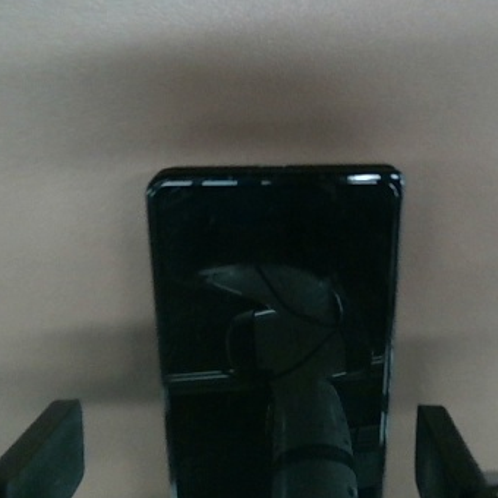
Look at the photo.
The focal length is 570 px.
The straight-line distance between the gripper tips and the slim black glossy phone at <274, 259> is 0.05 m.
